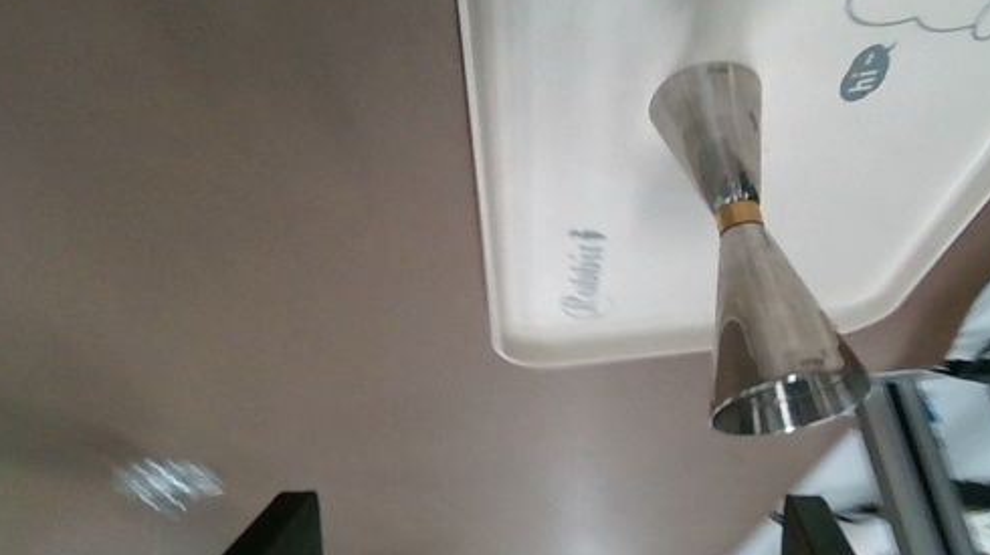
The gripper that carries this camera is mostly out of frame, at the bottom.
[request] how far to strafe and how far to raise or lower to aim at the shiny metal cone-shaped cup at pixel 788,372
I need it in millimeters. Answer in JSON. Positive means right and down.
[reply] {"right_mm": 60, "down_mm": -25}
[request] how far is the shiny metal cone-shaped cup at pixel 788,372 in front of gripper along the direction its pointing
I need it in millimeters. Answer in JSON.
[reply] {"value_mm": 43}
